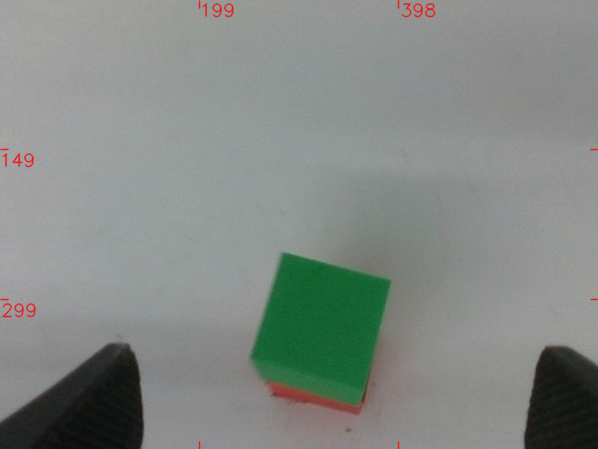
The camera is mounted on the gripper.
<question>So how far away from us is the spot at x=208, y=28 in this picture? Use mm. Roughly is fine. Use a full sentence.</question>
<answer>From where the picture was taken, the spot at x=208, y=28 is about 452 millimetres away.</answer>
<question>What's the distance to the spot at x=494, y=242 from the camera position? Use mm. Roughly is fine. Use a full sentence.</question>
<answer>Seen from the camera, the spot at x=494, y=242 lies at a depth of 394 millimetres.</answer>
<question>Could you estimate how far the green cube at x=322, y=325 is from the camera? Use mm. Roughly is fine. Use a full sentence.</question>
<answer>From where the picture was taken, the green cube at x=322, y=325 is about 277 millimetres away.</answer>
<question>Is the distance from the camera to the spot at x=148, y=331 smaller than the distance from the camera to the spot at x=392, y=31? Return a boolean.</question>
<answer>True</answer>
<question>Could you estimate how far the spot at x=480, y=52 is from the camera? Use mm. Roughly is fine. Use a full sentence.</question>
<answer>From where the picture was taken, the spot at x=480, y=52 is about 444 millimetres away.</answer>
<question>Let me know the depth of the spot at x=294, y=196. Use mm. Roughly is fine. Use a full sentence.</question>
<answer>The estimated depth of the spot at x=294, y=196 from the camera is 406 millimetres.</answer>
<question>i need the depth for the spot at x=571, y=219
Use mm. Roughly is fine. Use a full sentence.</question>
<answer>The range from the camera to the spot at x=571, y=219 is 399 millimetres.</answer>
